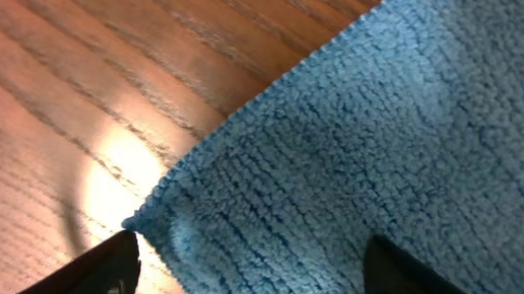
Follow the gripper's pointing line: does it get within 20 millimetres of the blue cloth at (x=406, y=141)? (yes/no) no
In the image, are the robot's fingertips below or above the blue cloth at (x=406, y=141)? below
